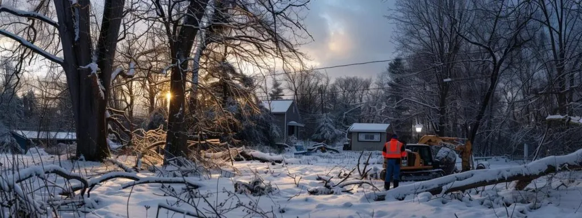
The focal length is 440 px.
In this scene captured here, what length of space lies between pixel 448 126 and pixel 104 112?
72.1 ft

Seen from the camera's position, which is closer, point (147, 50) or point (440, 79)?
point (147, 50)

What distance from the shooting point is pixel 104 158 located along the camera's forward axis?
12.9m

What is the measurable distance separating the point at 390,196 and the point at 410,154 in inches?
230

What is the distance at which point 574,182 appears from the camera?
8.61 metres

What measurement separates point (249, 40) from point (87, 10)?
15.8 ft

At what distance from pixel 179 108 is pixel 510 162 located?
62.2 ft

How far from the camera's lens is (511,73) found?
14.1 meters

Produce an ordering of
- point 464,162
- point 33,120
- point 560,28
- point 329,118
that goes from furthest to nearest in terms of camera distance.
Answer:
point 329,118
point 33,120
point 464,162
point 560,28

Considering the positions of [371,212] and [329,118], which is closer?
[371,212]

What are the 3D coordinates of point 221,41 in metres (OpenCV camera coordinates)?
(-2.04, -1.97, 12.85)

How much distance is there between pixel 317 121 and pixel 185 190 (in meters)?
48.6

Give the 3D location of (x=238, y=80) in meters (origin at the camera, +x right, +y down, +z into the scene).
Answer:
(-1.78, -0.95, 14.82)

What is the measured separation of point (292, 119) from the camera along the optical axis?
161ft

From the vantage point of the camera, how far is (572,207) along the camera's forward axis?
6.78 meters

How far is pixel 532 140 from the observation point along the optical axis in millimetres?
18859

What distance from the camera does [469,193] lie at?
8.65m

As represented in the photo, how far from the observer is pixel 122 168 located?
36.3ft

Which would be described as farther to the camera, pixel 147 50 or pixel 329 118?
pixel 329 118

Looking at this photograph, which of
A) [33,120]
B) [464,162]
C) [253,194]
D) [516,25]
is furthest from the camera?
[33,120]

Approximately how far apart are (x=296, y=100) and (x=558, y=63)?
5138 centimetres

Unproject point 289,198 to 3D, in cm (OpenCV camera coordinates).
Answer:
(-3, 168, 825)

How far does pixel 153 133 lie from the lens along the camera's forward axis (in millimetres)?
15203
